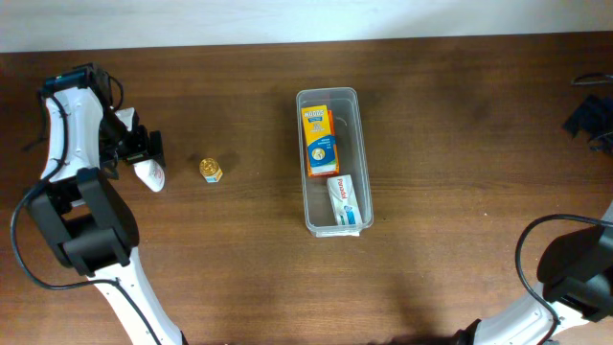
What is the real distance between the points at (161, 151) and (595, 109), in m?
0.745
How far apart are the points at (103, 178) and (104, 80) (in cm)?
31.6
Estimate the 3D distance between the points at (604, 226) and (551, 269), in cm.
9.1
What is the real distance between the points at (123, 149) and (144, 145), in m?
0.038
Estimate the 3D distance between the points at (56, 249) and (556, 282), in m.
0.603
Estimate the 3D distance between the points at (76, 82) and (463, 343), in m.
0.728
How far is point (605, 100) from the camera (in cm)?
68.0
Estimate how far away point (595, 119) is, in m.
0.676
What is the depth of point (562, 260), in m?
0.495
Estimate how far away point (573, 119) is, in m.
0.711
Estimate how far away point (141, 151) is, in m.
0.813
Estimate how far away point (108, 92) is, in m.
0.729
